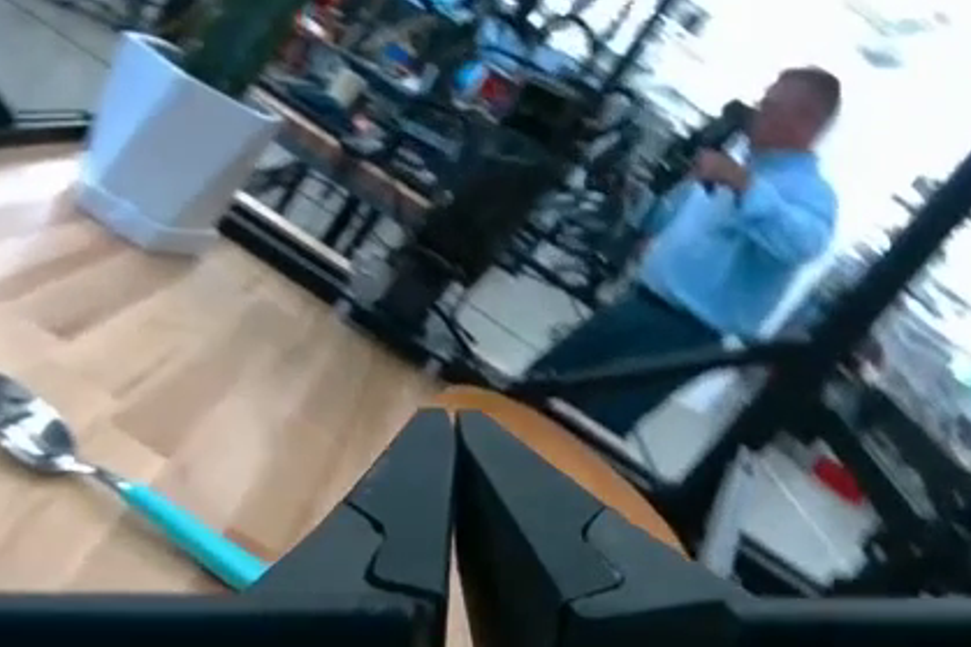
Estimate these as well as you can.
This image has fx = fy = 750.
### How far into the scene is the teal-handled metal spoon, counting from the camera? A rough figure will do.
35 centimeters

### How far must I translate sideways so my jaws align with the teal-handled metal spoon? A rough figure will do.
Left 18 centimeters

